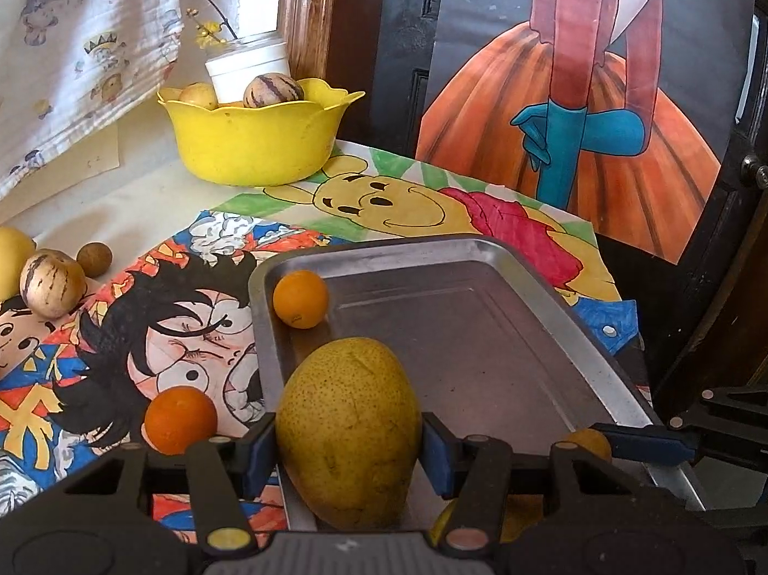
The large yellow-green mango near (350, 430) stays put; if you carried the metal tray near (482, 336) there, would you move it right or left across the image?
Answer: left
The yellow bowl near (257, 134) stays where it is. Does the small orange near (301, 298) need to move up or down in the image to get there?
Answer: up
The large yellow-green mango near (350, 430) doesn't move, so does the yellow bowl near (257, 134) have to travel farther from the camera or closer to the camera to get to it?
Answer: closer
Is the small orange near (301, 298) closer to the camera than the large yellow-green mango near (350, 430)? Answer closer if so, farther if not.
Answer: farther
